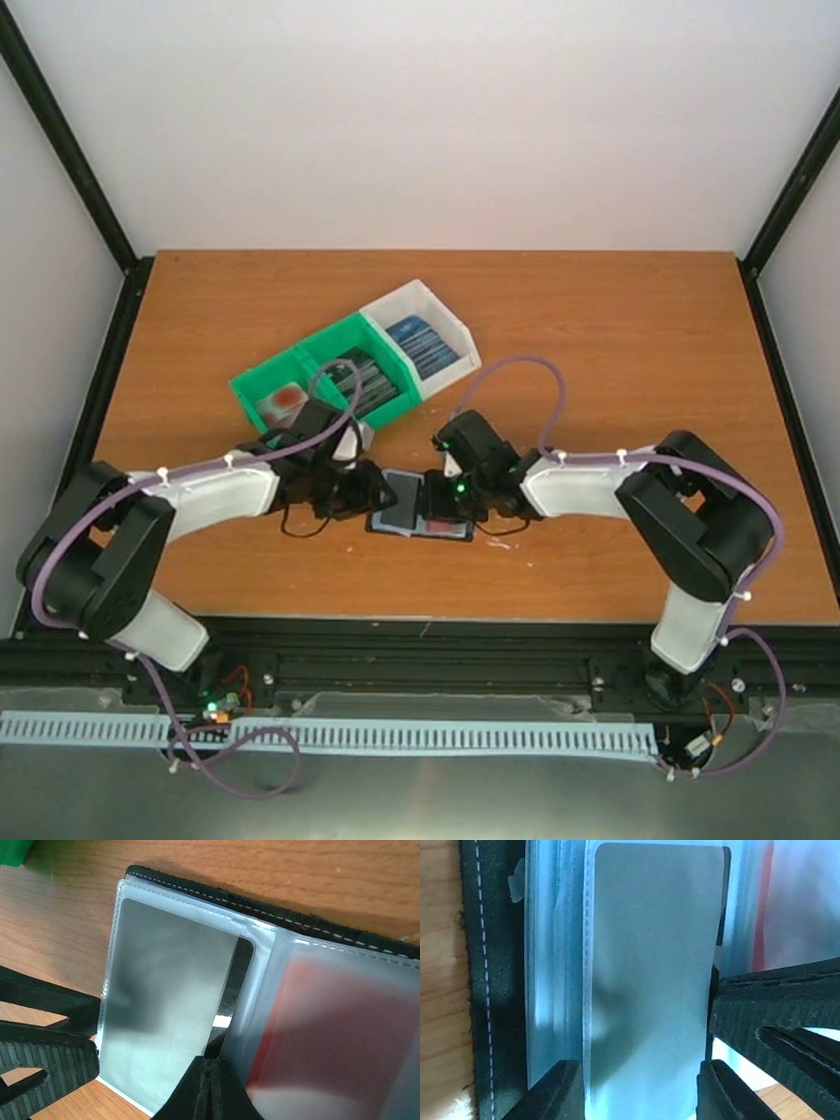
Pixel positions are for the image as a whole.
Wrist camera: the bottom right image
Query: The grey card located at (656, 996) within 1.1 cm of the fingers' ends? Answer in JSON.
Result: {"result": false}
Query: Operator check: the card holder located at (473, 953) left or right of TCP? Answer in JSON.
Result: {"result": "left"}
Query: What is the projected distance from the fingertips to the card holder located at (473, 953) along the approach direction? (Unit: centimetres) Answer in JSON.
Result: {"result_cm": 0.9}
